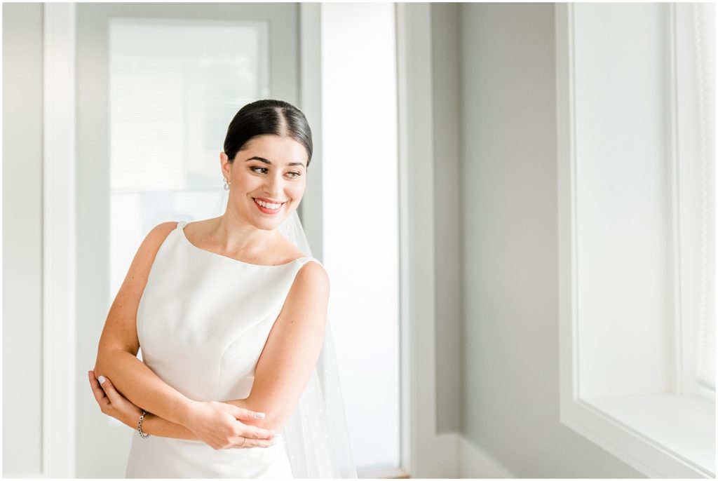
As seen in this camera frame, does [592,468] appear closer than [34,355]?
Yes

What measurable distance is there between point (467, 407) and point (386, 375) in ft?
1.32

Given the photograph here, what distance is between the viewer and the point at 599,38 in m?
1.87

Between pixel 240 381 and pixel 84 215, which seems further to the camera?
pixel 84 215

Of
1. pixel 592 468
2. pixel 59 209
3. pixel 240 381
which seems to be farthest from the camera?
pixel 59 209

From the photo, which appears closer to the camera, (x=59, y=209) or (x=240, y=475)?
(x=240, y=475)

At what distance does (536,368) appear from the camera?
2139 mm

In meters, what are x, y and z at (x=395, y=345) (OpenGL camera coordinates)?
(0.17, -0.50, -2.72)

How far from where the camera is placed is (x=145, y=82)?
8.11 ft

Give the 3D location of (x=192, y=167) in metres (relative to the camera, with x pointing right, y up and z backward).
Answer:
(-0.73, 0.32, -2.52)

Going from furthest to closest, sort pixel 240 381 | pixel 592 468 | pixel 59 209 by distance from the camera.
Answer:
1. pixel 59 209
2. pixel 592 468
3. pixel 240 381

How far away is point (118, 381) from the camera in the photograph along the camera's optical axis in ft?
3.72

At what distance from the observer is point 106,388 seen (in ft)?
3.75

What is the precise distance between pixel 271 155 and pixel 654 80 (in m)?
1.43

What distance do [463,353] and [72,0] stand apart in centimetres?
229

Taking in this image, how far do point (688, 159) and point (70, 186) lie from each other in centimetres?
233

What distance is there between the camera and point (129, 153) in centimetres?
246

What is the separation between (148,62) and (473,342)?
189 cm

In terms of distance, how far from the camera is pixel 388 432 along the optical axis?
274cm

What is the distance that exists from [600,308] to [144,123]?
1959 millimetres

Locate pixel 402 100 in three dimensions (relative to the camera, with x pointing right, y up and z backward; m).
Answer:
(0.20, 0.64, -2.64)

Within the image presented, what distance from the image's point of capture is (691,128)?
1846 mm

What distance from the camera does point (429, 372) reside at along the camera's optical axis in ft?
8.76
